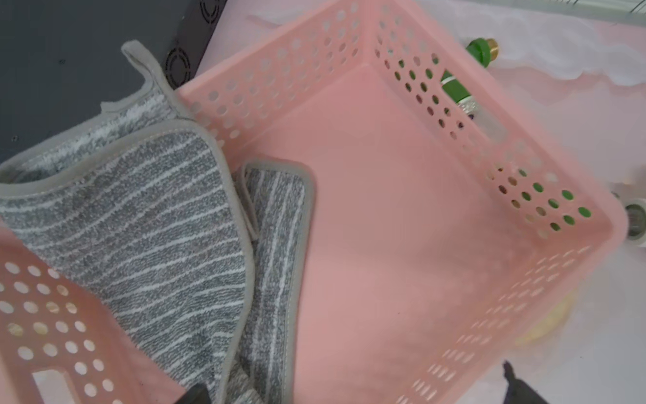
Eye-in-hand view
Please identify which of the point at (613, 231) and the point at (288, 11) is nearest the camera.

Out of the point at (613, 231) and the point at (288, 11), closest to the camera is the point at (613, 231).

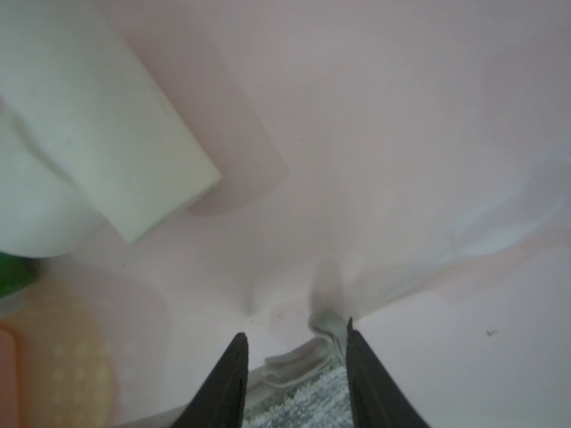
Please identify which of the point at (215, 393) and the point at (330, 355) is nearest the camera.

Out of the point at (215, 393) and the point at (330, 355), closest to the camera is the point at (215, 393).

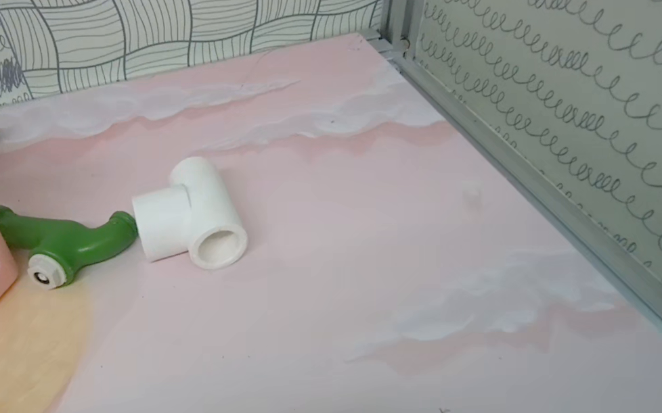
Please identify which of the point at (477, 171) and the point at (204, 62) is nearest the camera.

Out of the point at (477, 171) and the point at (204, 62), closest to the camera is the point at (477, 171).

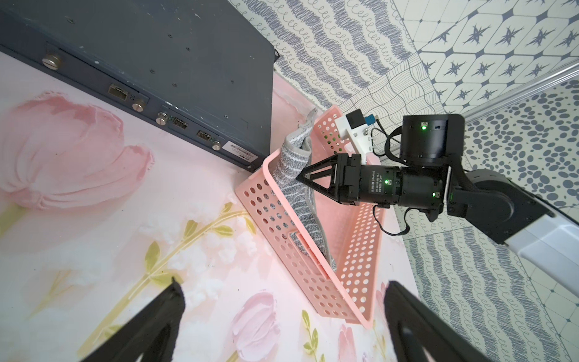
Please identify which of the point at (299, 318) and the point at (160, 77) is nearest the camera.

Out of the point at (299, 318) and the point at (160, 77), closest to the camera is the point at (160, 77).

